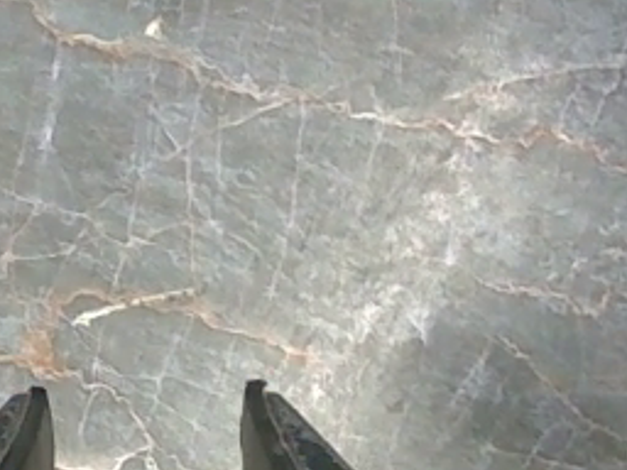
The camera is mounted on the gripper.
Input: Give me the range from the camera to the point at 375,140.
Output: 20.5 centimeters
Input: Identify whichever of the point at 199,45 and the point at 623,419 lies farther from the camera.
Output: the point at 199,45
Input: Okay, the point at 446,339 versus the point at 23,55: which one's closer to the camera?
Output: the point at 446,339
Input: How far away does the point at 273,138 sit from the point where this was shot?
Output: 21.3 centimeters
